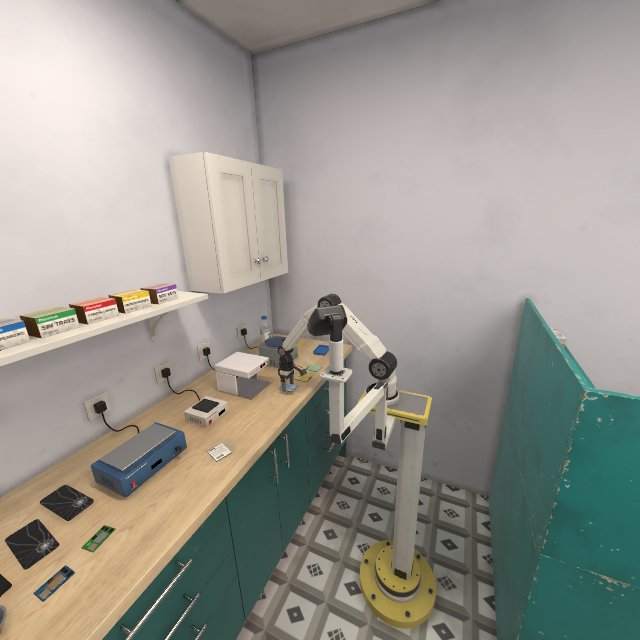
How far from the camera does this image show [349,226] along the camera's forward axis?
5.997ft

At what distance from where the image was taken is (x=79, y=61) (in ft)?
3.390

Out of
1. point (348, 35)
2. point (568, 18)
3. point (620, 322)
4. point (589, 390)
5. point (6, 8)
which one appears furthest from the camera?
point (348, 35)

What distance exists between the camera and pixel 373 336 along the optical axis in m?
1.221

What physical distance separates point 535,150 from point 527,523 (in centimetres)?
150.6

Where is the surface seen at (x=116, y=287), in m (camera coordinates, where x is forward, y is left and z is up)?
(1.224, 0.801, 0.128)

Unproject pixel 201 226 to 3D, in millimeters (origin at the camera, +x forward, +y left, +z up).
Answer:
(1401, 534, 421)

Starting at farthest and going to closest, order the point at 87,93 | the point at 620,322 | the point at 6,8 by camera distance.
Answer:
the point at 620,322 → the point at 87,93 → the point at 6,8

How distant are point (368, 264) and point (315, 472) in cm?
125.2

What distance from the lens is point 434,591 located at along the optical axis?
1.444 meters

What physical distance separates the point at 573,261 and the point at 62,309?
2.022 meters

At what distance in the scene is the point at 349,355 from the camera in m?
2.087

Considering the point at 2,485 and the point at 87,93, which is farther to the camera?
the point at 87,93

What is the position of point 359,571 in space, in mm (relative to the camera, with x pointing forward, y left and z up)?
(1576, -200, -1275)

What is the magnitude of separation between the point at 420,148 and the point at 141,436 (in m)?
1.764

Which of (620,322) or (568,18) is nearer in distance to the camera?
(568,18)

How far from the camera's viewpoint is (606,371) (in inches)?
59.48

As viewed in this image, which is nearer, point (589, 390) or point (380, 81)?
point (589, 390)

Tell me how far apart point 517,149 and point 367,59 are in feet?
2.789

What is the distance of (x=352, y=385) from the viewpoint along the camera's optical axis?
7.047 ft

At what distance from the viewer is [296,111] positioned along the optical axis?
1.760 metres

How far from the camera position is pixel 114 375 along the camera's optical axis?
1254 mm

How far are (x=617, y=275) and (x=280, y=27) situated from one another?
1966 mm
